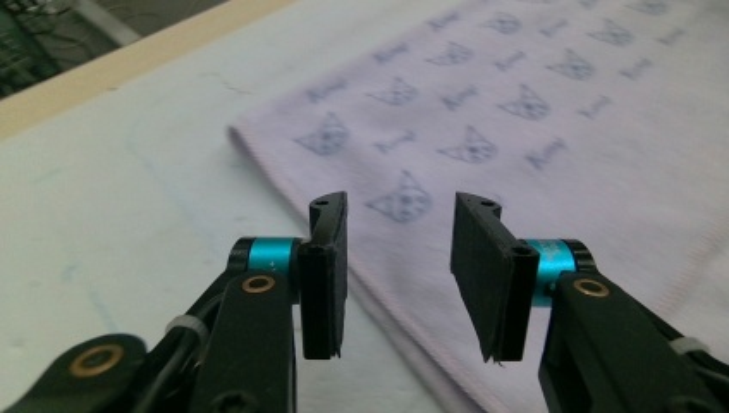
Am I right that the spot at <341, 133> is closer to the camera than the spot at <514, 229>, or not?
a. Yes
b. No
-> b
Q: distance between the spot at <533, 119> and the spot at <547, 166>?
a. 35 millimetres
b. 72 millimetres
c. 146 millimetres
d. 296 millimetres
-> a
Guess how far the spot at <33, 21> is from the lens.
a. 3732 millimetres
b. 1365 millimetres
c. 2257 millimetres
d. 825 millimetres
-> b
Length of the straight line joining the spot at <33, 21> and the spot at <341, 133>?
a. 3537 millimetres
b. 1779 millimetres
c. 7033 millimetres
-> b
